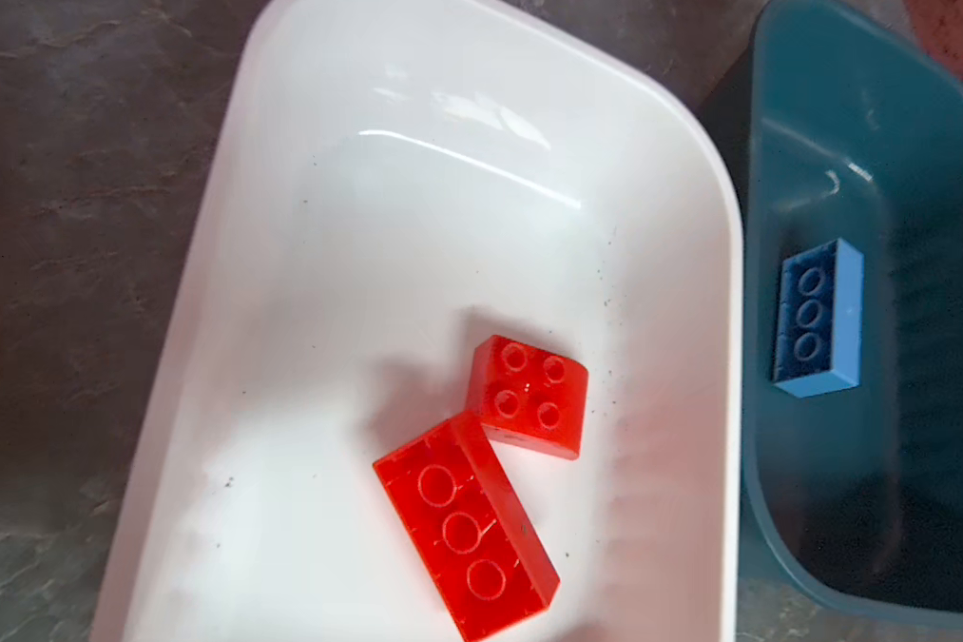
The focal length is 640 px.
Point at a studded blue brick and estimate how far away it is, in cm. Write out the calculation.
Location: (822, 274)
Edges: (814, 394), (822, 244)
Size in the image = √((822 − 814)² + (394 − 244)²) = 150 px
True size ≈ 7.0 cm
Distance = focal length × true size / size in the image = 640 × 7.0 / 150 = 29.9 cm
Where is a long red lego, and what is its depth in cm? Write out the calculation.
Location: (448, 488)
Edges: (422, 435), (518, 621)
Size in the image = √((518 − 422)² + (621 − 435)²) = 209 px
True size ≈ 6.2 cm
Distance = focal length × true size / size in the image = 640 × 6.2 / 209 = 19.0 cm
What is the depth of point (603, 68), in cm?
21.7
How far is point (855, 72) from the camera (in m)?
0.310
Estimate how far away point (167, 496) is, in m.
0.145
